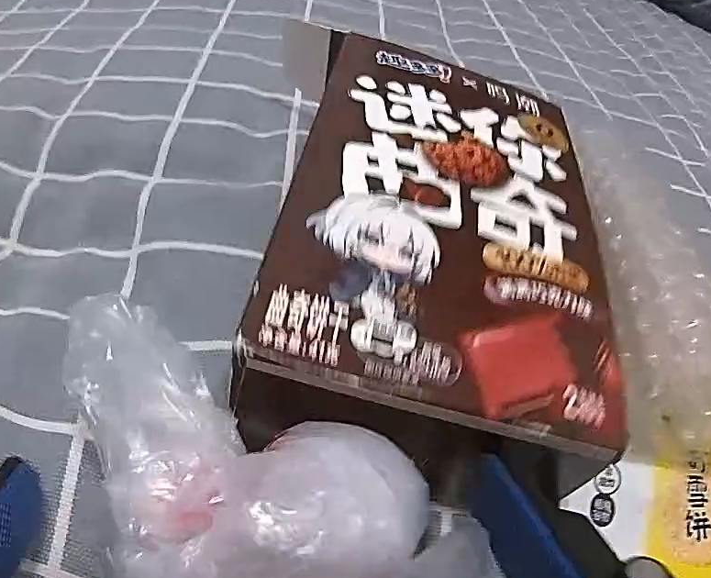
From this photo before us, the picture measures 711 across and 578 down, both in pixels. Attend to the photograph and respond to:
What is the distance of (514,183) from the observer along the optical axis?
161mm

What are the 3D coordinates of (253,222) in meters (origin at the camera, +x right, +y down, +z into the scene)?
(-0.034, -0.023, 0.189)

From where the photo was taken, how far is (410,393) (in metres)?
0.108

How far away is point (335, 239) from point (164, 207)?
0.087 metres

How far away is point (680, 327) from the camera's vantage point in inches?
5.38

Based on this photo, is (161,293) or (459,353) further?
(161,293)

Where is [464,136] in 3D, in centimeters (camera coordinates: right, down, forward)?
(3.5, -4.7, 17.0)

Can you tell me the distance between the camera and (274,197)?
20.0cm

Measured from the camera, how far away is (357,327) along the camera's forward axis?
114mm

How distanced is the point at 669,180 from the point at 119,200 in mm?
295

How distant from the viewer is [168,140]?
0.693ft

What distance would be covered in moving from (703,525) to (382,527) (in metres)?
0.129

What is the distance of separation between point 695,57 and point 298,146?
0.601 metres

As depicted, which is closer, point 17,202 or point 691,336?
point 691,336

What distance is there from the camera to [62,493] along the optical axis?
114mm

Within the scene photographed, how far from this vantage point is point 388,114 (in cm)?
16.6

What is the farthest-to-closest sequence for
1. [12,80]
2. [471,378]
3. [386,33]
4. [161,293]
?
[386,33] → [12,80] → [161,293] → [471,378]

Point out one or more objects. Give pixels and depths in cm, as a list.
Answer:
- crumpled plastic bag (261,562): 8.4 cm
